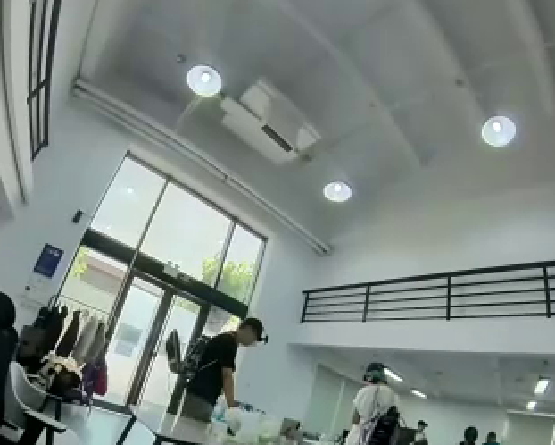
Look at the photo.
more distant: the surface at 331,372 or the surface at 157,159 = the surface at 331,372
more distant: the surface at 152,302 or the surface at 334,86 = the surface at 334,86
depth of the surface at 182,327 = 13.8 ft
